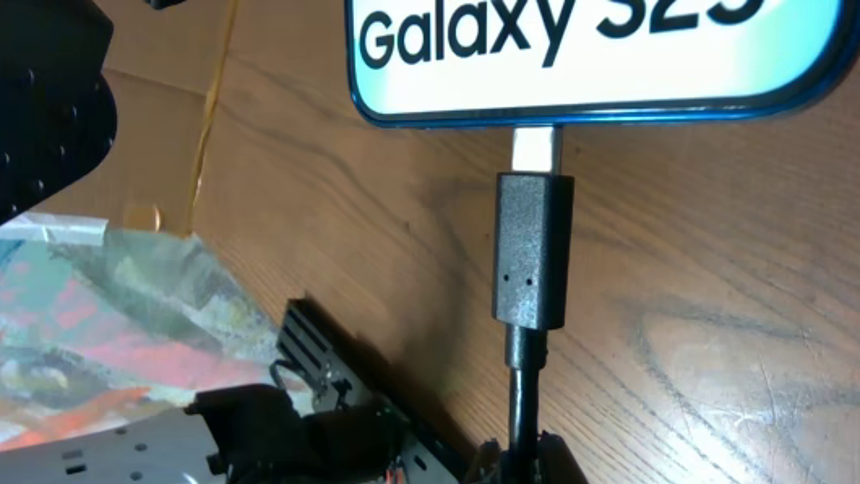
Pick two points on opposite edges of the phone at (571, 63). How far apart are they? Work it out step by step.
Physical size ~ 7.0 cm
Endpoints: (349, 63), (851, 63)
Size in the image = 851 - 349 = 502 px
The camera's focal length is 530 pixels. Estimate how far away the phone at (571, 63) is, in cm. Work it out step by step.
Distance = focal length * physical size / size in the image = 530 * 7.0 / 502 = 7.4 cm
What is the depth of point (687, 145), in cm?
30.0
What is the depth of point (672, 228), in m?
0.305
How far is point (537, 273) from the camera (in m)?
0.084
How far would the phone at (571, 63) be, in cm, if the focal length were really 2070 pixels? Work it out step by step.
Distance = focal length * physical size / size in the image = 2070 * 7.0 / 502 = 28.9 cm
